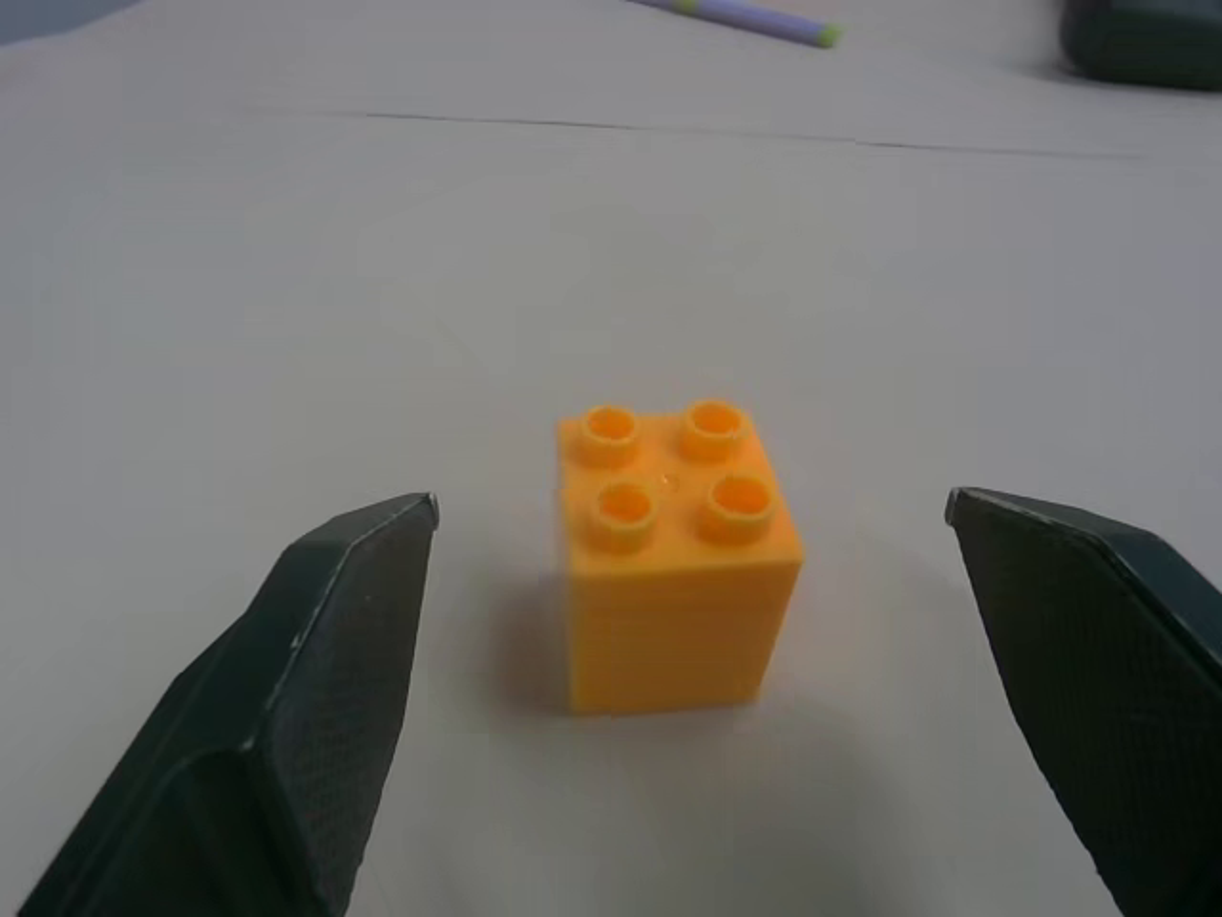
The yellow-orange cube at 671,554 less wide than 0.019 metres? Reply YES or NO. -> NO
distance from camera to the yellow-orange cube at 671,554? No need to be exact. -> Maybe 10 centimetres.
